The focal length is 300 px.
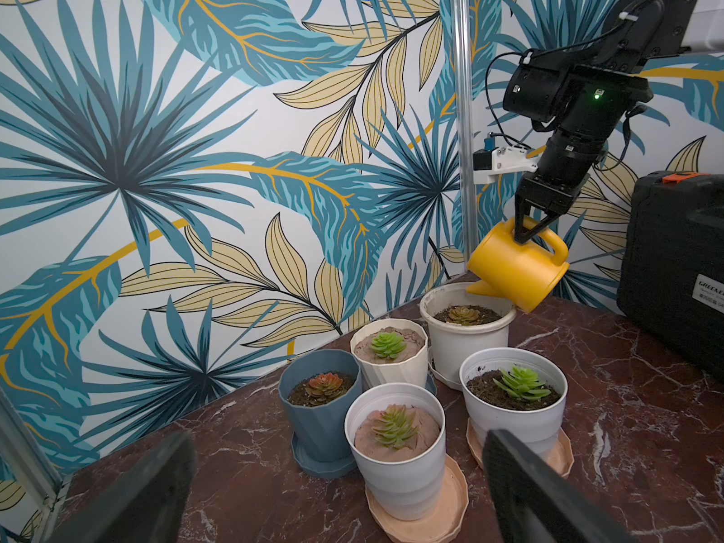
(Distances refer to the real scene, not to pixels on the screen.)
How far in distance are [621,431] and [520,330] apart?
10.60 inches

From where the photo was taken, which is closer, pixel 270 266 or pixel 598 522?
pixel 598 522

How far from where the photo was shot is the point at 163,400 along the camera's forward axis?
2.070 ft

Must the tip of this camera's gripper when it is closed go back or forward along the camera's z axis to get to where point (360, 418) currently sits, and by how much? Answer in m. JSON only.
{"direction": "forward", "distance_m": 0.340}

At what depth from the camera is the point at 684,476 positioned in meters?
0.419

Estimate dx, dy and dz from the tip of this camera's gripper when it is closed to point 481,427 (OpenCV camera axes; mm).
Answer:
(167, 148, 332)

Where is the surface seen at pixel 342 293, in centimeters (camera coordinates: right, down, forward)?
(-5.9, 5.8, 84.5)

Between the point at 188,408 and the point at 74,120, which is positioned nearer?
the point at 74,120

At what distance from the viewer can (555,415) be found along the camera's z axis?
39.1 cm

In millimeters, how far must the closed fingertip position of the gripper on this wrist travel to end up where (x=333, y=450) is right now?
425

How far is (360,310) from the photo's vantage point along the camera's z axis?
89.0 centimetres

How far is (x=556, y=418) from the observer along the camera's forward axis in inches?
15.56

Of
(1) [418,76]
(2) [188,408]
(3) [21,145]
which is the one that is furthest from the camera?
(1) [418,76]

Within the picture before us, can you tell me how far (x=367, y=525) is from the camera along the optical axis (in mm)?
406

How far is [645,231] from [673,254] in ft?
0.213

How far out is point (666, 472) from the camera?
0.426 metres

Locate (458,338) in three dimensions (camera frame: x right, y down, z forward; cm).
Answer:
(16.4, 10.9, 54.1)

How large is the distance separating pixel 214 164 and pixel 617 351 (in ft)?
2.868

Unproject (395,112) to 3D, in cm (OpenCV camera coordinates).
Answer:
(8.6, -40.4, 83.5)

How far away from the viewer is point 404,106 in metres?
0.847

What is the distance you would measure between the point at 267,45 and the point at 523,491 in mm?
779

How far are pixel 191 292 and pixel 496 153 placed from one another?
623 mm

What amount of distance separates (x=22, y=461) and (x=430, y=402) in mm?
718

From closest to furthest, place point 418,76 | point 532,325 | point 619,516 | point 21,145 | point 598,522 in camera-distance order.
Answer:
1. point 598,522
2. point 619,516
3. point 21,145
4. point 532,325
5. point 418,76

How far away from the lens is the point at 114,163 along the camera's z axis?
1.697 feet

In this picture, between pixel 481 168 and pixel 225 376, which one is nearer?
pixel 481 168

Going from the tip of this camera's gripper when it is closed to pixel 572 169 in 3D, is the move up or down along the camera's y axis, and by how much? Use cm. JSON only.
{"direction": "up", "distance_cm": 17.1}
